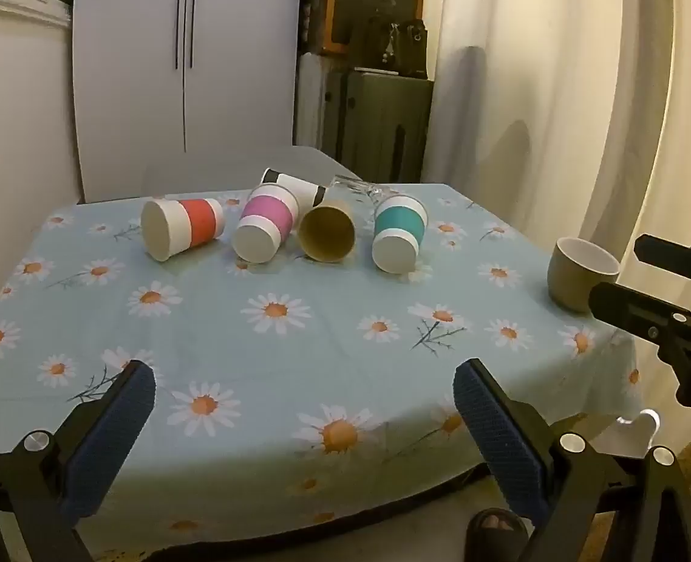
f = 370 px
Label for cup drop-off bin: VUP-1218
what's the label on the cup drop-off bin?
VUP-1218
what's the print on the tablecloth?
White daisies with orange centers
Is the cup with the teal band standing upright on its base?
No, the teal-banded cup is lying on its side.
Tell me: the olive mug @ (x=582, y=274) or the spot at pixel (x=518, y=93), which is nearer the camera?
the olive mug @ (x=582, y=274)
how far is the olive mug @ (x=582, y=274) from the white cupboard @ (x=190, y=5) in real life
162.8cm
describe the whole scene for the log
A table with a floral cloth has several paper cups with colored bands tipped over near the far side, and a plain cup stands upright near the right edge. Dark gripper fingers show in the foreground. Behind the table are white cabinet doors, a dark suitcase-like item and pale curtains.
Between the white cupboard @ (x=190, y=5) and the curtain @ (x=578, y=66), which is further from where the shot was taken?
the white cupboard
